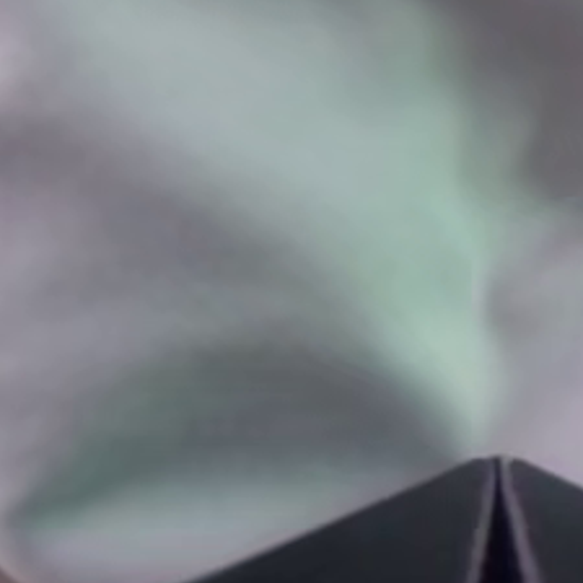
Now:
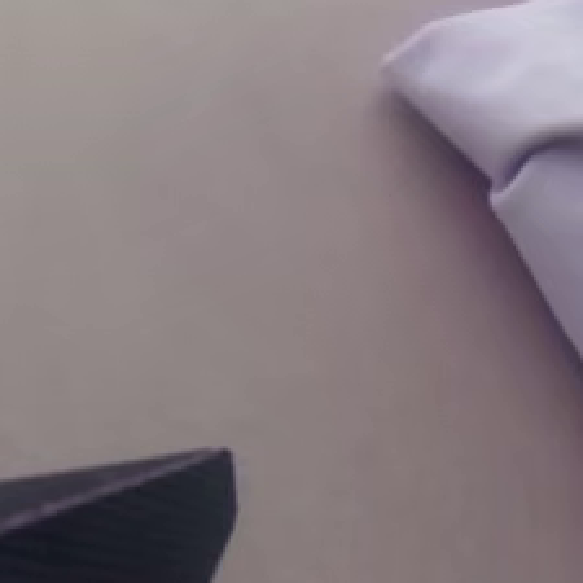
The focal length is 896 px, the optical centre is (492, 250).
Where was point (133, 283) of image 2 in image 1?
out of view
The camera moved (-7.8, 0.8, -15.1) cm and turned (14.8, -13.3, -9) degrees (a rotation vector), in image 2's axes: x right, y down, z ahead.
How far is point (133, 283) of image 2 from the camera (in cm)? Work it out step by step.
In image 1: out of view, so can't triangulate
Estimated depth ≈ 20.6 cm
